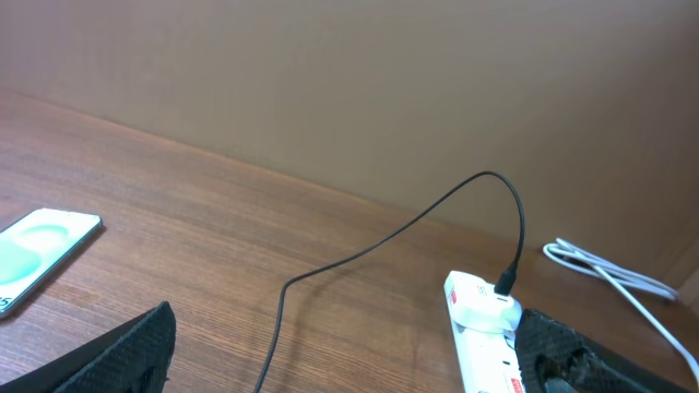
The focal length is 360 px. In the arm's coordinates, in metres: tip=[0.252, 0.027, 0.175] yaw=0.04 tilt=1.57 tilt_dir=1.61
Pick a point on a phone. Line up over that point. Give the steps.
Phone: pixel (39, 240)
Going straight down, the gripper lands: below the image
Offset right in the image ≈ -0.258 m
Offset up in the image ≈ 0.215 m
Image right, in the arm's axes = (cos(yaw), sin(yaw)) = (cos(0.04), sin(0.04)) = (0.999, 0.040)
Image up, in the arm's axes = (-sin(yaw), cos(yaw)) = (-0.040, 0.999)
Move = offset right × image right + offset up × image up = -0.258 × (0.999, 0.040) + 0.215 × (-0.040, 0.999) = (-0.266, 0.204) m
Target = tip + move = (0.252, 0.027) + (-0.266, 0.204) = (-0.014, 0.231) m
Length of the move = √((-0.266)² + 0.204²) = 0.335 m
Lined up to begin with (within 0.02 m)? 0.335 ≥ 0.02, so no
